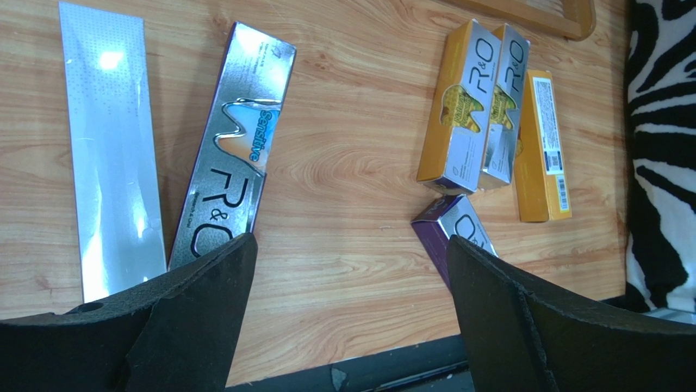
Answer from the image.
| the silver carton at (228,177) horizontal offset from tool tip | left: 8.6 cm |
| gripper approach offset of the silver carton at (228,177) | 8.5 cm |
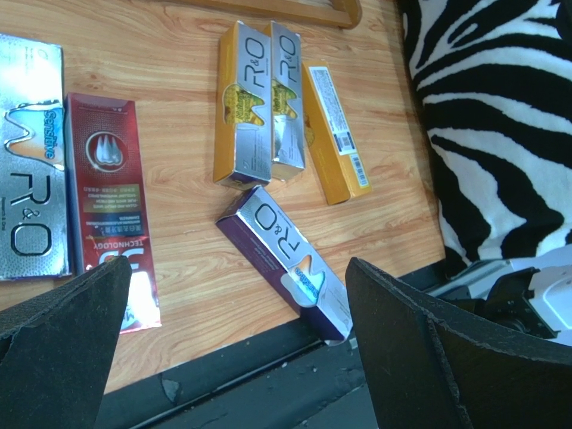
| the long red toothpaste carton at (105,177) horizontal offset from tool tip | left: 10.8 cm |
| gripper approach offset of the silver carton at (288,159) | 24.3 cm |
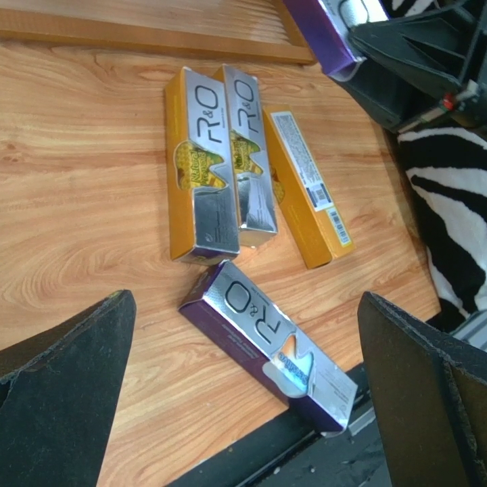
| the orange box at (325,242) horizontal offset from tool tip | right: 8.1 cm |
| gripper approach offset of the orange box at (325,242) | 22.5 cm |
